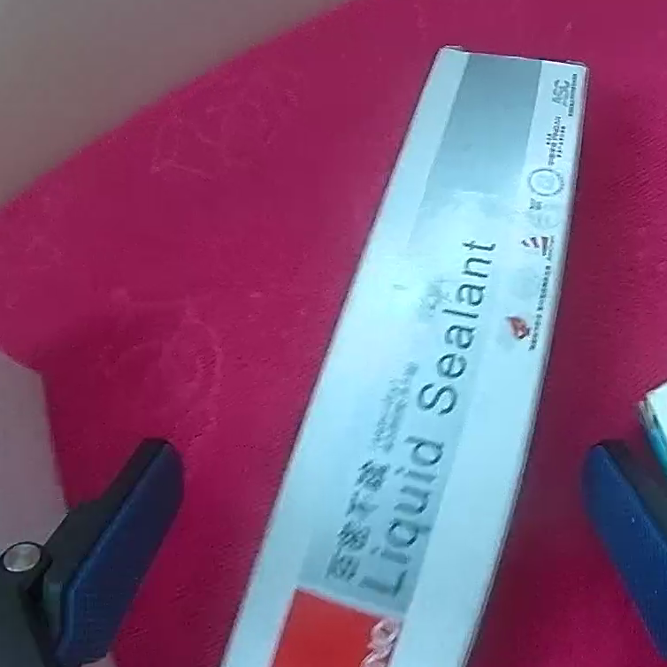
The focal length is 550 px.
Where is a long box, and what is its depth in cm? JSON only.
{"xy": [371, 577], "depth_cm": 8.9}
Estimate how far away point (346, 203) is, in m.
0.163
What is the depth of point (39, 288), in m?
0.172
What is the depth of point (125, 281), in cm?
16.5
